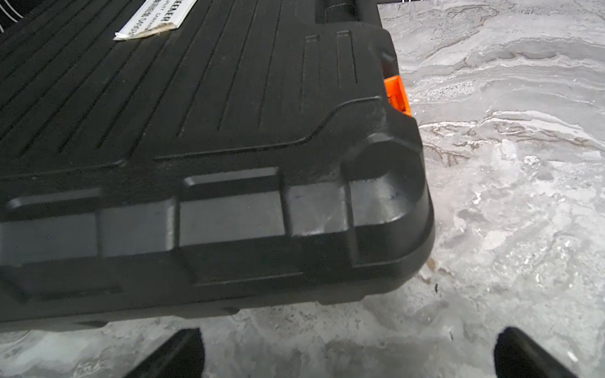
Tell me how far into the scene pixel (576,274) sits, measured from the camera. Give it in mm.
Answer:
About 138 mm
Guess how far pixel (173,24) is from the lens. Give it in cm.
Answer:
About 21 cm
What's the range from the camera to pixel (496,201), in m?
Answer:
About 0.17 m
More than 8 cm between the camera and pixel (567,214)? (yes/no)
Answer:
Yes
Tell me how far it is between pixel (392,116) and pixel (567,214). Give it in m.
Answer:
About 0.13 m
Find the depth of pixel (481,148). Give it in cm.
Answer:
About 20 cm
